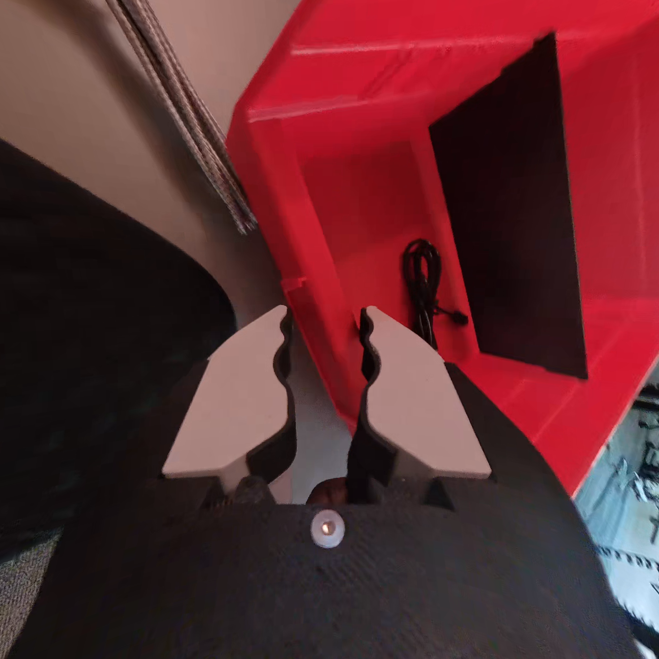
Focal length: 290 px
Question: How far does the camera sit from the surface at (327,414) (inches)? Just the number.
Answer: 7.5

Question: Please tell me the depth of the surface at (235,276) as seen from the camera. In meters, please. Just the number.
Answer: 0.153

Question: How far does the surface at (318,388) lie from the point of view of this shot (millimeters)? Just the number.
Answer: 185

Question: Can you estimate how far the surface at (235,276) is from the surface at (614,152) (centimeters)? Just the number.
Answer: 28.9

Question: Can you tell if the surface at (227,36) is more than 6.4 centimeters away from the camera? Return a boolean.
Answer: True

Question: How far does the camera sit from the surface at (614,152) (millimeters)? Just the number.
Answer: 218

